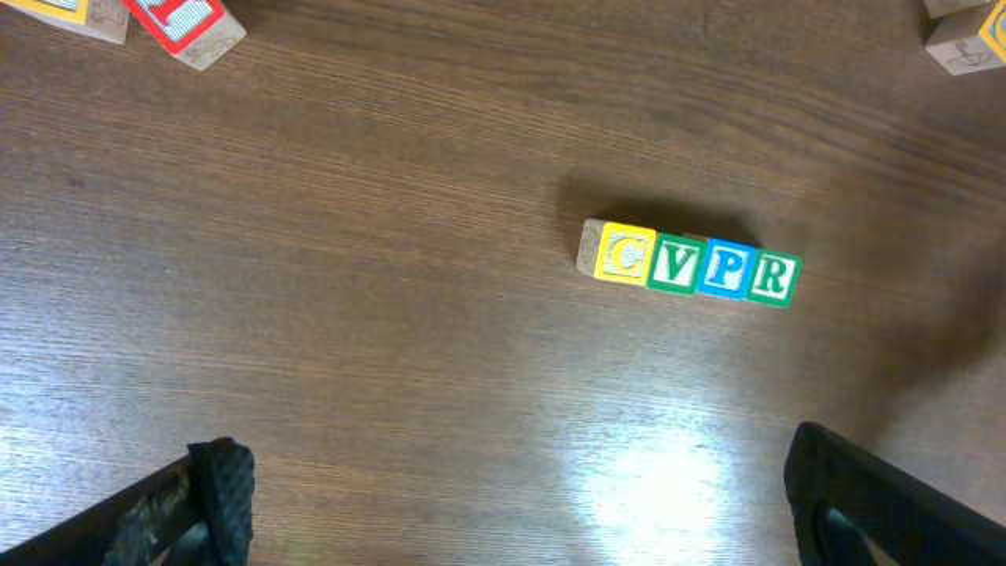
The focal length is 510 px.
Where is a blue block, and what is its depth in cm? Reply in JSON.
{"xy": [731, 258], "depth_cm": 27.6}
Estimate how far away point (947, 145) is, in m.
0.325
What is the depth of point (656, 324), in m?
0.310
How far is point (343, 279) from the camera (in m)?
0.270
